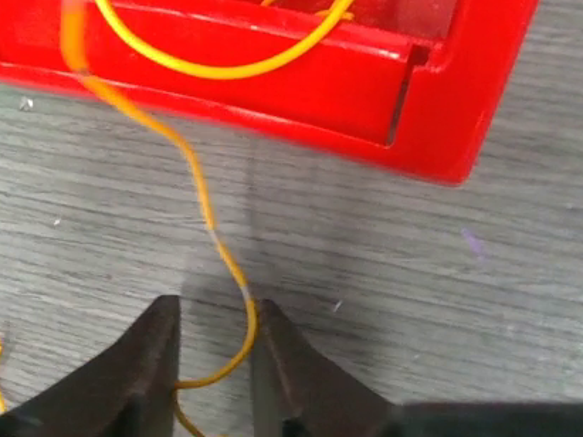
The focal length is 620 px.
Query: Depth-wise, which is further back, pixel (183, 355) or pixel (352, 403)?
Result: pixel (183, 355)
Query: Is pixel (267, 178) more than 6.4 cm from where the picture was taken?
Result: yes
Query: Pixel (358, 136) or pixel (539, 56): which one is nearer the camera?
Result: pixel (358, 136)
